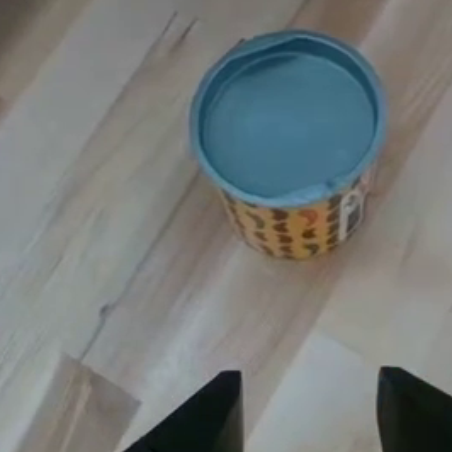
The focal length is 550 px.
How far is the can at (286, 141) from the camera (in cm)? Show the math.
True size ≈ 6.3 cm
Opposite edges: (191, 115), (372, 166)
Size in the image = √((372 − 191)² + (166 − 115)²) = 188 px
Depth = focal length × true size ÷ size in the image = 550 × 6.3 ÷ 188 = 18.4 cm
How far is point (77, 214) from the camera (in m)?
0.246
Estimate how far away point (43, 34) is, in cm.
27.0
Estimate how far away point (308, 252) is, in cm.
21.9
